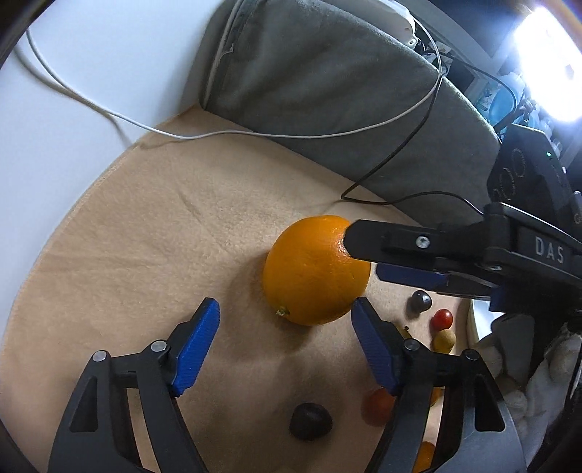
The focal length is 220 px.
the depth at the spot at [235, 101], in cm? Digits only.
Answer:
22.4
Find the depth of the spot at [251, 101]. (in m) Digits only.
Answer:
0.223
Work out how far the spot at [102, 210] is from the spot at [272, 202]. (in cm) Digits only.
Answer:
14.1
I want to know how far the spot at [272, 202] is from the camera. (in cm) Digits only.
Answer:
19.3
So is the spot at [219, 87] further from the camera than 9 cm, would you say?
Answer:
yep
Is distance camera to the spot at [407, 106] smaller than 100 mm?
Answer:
nope
